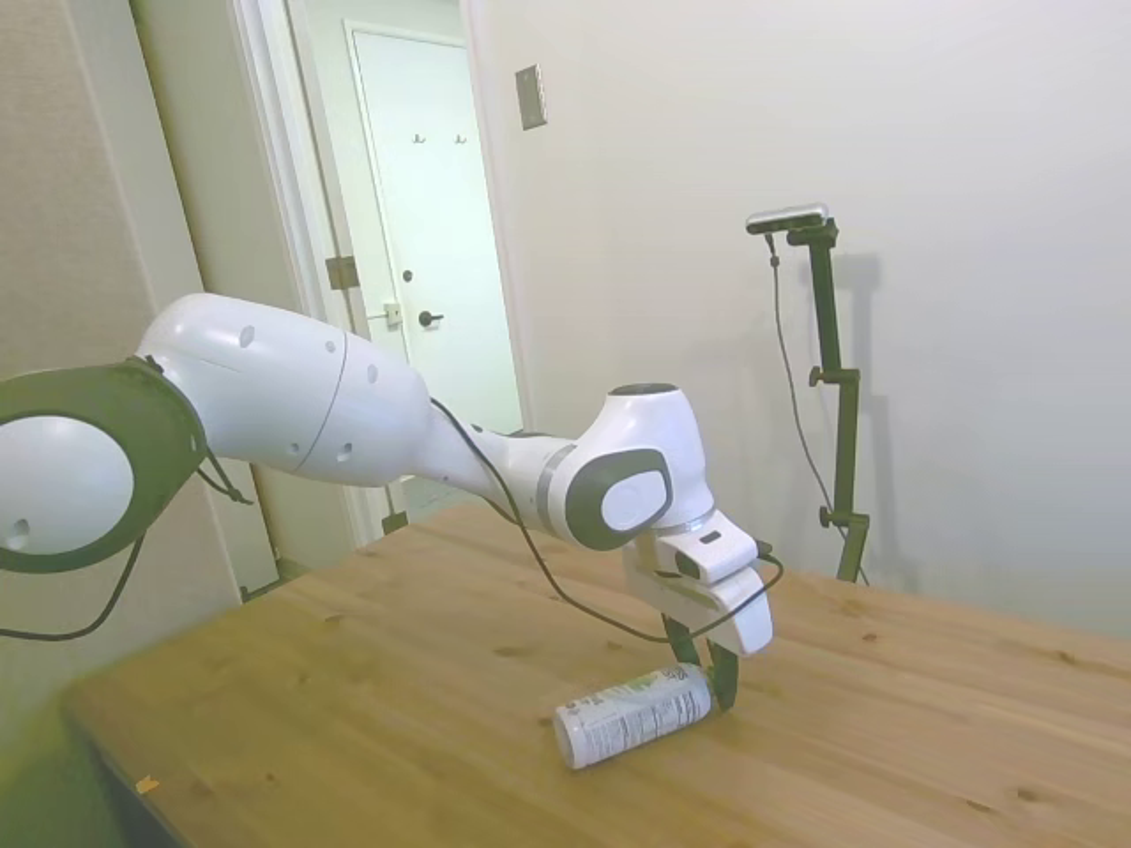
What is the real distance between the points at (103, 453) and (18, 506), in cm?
4.1
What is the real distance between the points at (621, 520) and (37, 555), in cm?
39.7
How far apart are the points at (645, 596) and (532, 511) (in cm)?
20.8
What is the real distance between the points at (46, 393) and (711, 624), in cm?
54.9
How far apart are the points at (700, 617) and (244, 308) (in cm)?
48.6
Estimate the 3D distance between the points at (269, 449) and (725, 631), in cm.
42.9
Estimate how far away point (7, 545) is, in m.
0.335
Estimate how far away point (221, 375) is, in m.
0.425
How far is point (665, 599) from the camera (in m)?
0.732
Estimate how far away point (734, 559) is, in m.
0.626
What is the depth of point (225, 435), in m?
0.437
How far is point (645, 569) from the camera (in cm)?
75.4
